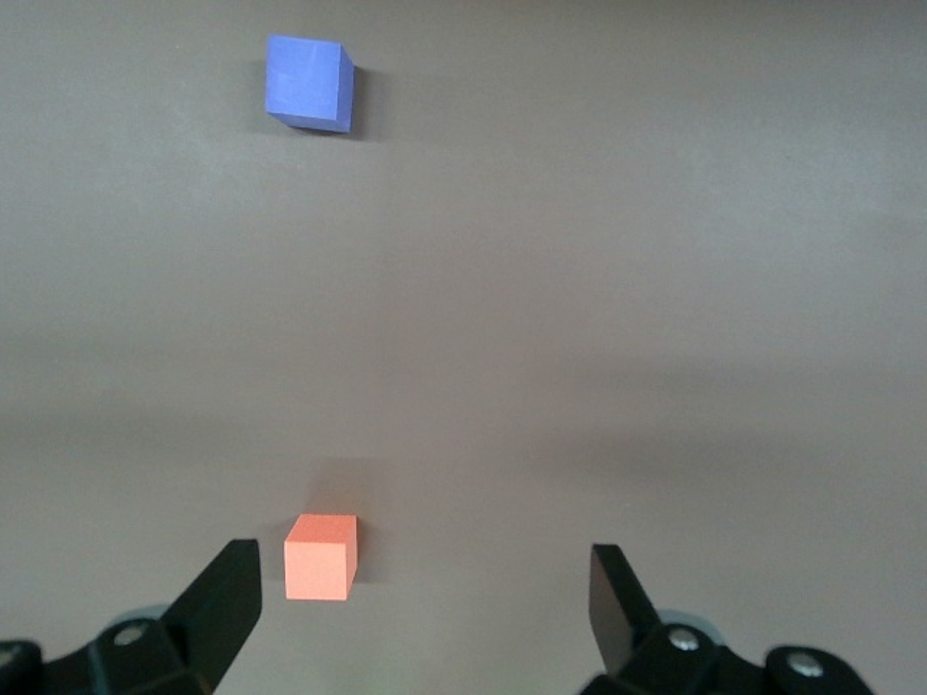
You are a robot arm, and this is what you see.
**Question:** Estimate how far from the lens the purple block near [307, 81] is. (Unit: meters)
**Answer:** It's about 0.455 meters away.

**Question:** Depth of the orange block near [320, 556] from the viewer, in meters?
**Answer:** Somewhere near 0.546 meters.

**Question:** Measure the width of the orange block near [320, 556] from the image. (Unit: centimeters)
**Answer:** 7.1 centimeters, roughly.

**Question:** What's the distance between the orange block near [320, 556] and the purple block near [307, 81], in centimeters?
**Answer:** Around 43.1 centimeters.

